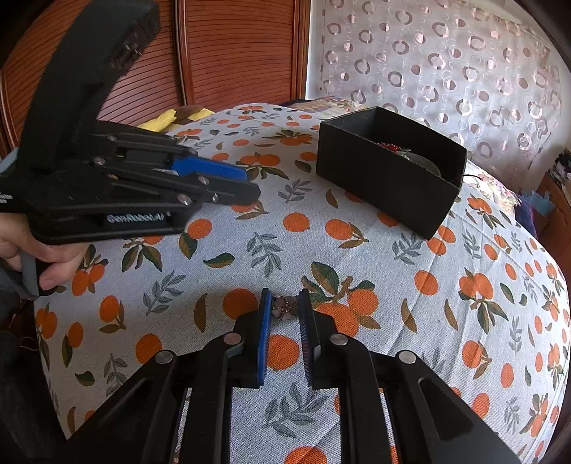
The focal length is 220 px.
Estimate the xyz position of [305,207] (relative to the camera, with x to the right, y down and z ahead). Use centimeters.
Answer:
(1.6, -2.0, 18.3)

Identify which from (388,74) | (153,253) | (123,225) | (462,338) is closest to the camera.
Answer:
(123,225)

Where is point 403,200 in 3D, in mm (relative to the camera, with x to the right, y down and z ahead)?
(93, -26, 157)

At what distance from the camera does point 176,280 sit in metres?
0.13

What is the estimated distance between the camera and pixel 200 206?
0.11 meters

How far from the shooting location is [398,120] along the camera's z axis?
8.71 inches

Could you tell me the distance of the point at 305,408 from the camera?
86 mm

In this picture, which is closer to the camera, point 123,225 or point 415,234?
point 123,225

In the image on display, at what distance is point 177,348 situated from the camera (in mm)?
104

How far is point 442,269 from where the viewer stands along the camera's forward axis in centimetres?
14.1

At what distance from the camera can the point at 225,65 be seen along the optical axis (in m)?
0.73

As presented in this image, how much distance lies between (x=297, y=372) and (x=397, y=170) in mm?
150

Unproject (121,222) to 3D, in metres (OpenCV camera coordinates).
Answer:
(-0.068, -0.005, 0.074)

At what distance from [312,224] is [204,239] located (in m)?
0.08

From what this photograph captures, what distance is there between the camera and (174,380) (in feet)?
0.19

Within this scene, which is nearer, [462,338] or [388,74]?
[462,338]

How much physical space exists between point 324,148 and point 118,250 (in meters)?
0.20

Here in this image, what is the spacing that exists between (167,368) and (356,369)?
0.206 ft

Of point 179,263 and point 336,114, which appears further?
point 336,114

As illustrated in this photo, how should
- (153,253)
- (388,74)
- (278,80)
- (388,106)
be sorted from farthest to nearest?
(388,106) > (388,74) > (278,80) > (153,253)

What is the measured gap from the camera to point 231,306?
0.12 meters

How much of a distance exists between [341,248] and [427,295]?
7.2cm

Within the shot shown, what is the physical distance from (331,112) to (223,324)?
1.18 metres
